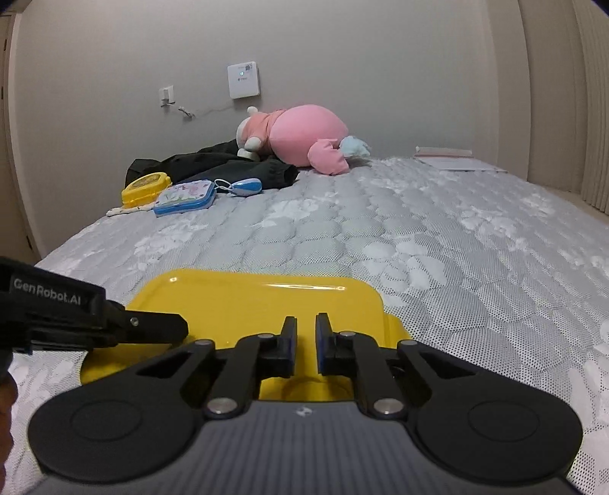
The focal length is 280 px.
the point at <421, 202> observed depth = 554 mm
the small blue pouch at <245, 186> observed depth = 662 mm
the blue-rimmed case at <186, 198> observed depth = 614 mm
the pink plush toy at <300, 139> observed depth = 839 mm
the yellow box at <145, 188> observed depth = 692 mm
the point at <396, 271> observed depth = 330 mm
